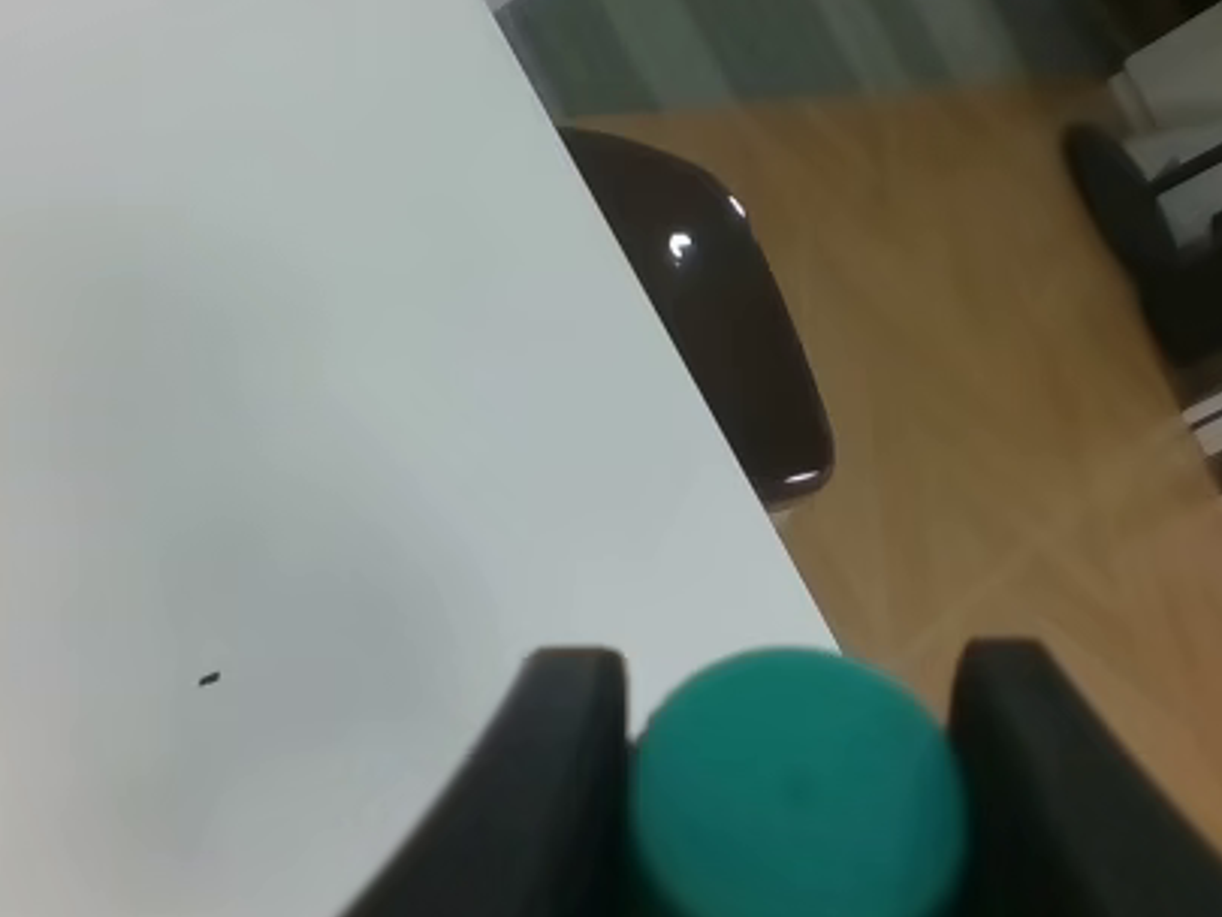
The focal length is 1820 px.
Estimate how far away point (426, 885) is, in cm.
9.1
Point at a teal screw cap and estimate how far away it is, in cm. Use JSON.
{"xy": [798, 846], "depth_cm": 10.7}
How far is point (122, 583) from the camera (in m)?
0.440
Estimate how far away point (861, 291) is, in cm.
272.3
